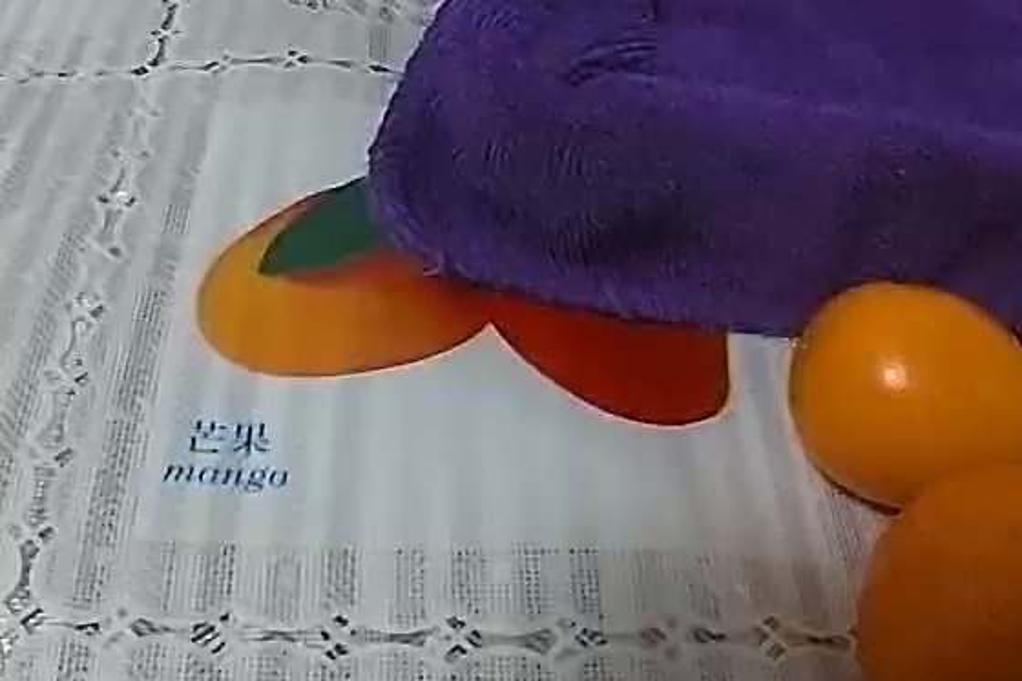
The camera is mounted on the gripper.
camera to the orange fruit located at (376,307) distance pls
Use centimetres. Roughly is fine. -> 17 cm
